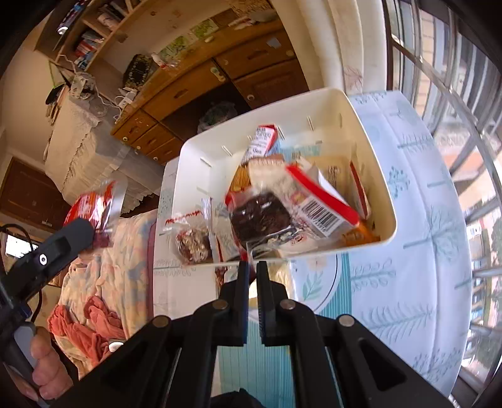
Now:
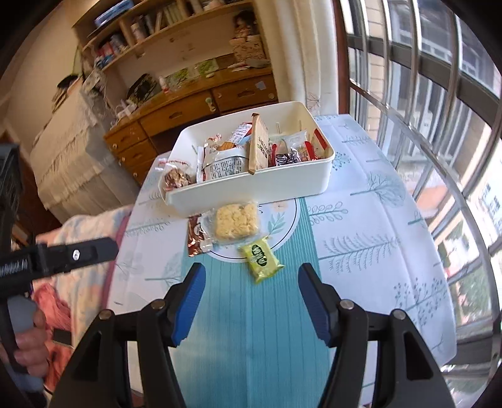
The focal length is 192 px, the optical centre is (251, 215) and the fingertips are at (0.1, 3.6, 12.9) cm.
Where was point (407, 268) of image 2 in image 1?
[435, 339]
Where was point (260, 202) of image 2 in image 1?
[294, 257]
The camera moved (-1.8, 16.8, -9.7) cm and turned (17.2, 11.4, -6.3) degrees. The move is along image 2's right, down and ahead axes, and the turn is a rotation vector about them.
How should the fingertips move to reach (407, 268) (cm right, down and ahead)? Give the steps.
In image 1: (435, 339)
Lens distortion: too large to triangulate
Depth ~ 21.6 cm
Right of the camera ~ 24.1 cm
Down from the camera ~ 8.1 cm
Offset = (right, down, depth) - fingertips = (24.1, 8.1, 21.6) - (0.1, 3.6, 12.9) = (24.0, 4.5, 8.7) cm
Between the fingers? no
